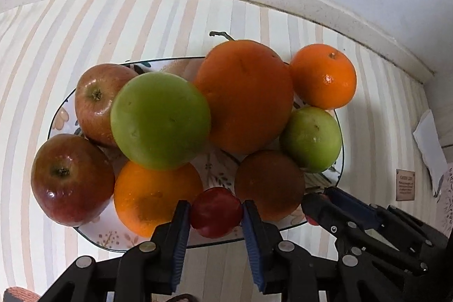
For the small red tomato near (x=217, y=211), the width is 0.029 m.
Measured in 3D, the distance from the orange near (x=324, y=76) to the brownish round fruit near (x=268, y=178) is 0.092 m.
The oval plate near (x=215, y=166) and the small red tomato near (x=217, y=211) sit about 0.078 m from each other.
